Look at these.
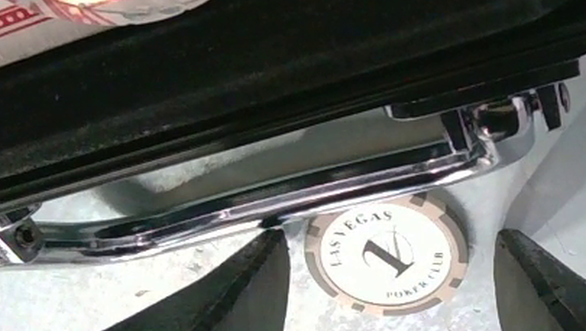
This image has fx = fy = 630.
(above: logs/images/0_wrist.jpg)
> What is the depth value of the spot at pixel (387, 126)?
0.133 metres.
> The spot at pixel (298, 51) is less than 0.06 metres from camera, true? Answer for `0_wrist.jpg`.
No.
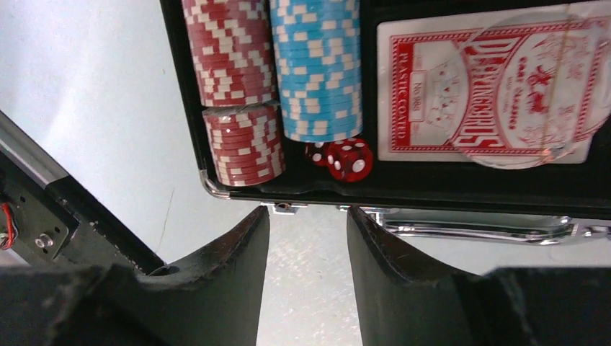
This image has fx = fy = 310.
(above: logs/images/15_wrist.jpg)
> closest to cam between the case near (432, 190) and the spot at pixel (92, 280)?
The spot at pixel (92, 280).
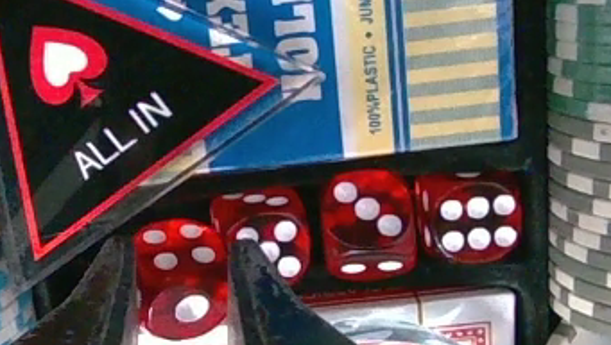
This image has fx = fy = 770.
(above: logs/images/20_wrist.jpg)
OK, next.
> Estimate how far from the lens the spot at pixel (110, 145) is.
0.136 metres.
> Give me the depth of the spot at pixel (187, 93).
0.136 metres.
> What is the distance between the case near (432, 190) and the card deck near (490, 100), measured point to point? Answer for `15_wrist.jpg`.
0.046 metres.
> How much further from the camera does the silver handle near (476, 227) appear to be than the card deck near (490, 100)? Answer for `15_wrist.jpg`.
0.048 metres.
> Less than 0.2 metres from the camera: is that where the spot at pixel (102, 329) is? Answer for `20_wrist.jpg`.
Yes.
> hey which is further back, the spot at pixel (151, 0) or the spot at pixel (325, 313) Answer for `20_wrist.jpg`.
The spot at pixel (325, 313).
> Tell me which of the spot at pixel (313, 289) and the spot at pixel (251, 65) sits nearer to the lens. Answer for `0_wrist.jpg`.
The spot at pixel (251, 65).
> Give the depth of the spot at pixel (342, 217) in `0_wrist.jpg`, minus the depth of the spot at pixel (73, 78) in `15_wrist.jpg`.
-0.075 metres.
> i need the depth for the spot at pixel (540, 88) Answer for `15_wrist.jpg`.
0.126 metres.
